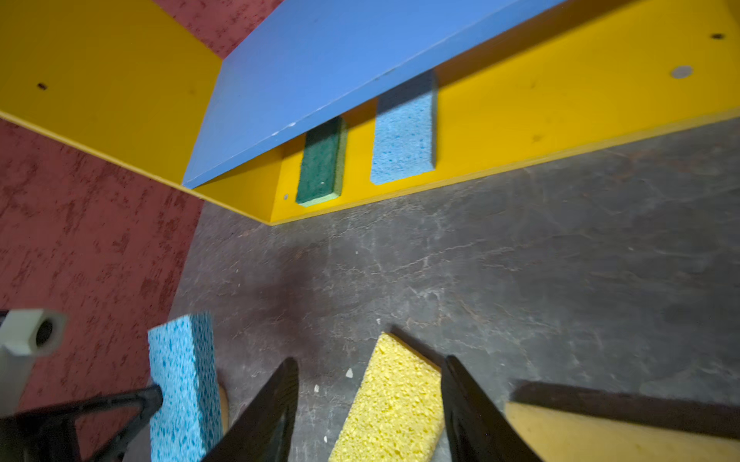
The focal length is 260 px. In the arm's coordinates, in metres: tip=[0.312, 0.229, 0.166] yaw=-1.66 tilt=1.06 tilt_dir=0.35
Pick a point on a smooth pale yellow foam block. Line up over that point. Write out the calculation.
Smooth pale yellow foam block: at (569, 437)
Spot straight below the gripper: (478, 362)
Error right in the image: about 0.048 m
Error up in the image: about -0.036 m
Image right, in the arm's axes = (cos(yaw), sin(yaw)) = (cos(-1.66), sin(-1.66)) = (-0.089, -0.996)
Image up, in the arm's axes = (-sin(yaw), cos(yaw)) = (0.996, -0.089)
Move = error right * image right + error up * image up = 0.048 * (-0.089, -0.996) + (-0.036) * (0.996, -0.089) = (-0.040, -0.045) m
Goal = tip + move = (0.312, 0.229) + (-0.040, -0.045) = (0.272, 0.184) m
Length of the move = sqrt((-0.040)^2 + (-0.045)^2) = 0.060 m
Already lined up (within 0.02 m)? 0.060 >= 0.02, so no
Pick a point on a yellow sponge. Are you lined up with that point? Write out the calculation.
Yellow sponge: at (394, 424)
Spot straight below the gripper: (478, 362)
Error right in the image: about -0.071 m
Error up in the image: about -0.043 m
Image right, in the arm's axes = (cos(yaw), sin(yaw)) = (cos(-1.66), sin(-1.66)) = (-0.089, -0.996)
Image up, in the arm's axes = (-sin(yaw), cos(yaw)) = (0.996, -0.089)
Move = error right * image right + error up * image up = -0.071 * (-0.089, -0.996) + (-0.043) * (0.996, -0.089) = (-0.037, 0.075) m
Goal = tip + move = (0.312, 0.229) + (-0.037, 0.075) = (0.275, 0.304) m
Length of the move = sqrt((-0.037)^2 + 0.075^2) = 0.084 m
Lined up (within 0.02 m)? 0.084 >= 0.02, so no
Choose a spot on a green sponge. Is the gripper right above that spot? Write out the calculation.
Green sponge: at (322, 166)
Spot straight below the gripper: (478, 362)
Error right in the image: about -0.152 m
Error up in the image: about 0.224 m
Image right, in the arm's axes = (cos(yaw), sin(yaw)) = (cos(-1.66), sin(-1.66)) = (-0.089, -0.996)
Image up, in the arm's axes = (-sin(yaw), cos(yaw)) = (0.996, -0.089)
Move = error right * image right + error up * image up = -0.152 * (-0.089, -0.996) + 0.224 * (0.996, -0.089) = (0.237, 0.131) m
Goal = tip + move = (0.312, 0.229) + (0.237, 0.131) = (0.549, 0.360) m
Length of the move = sqrt(0.237^2 + 0.131^2) = 0.271 m
Lined up (within 0.02 m)? 0.271 >= 0.02, so no
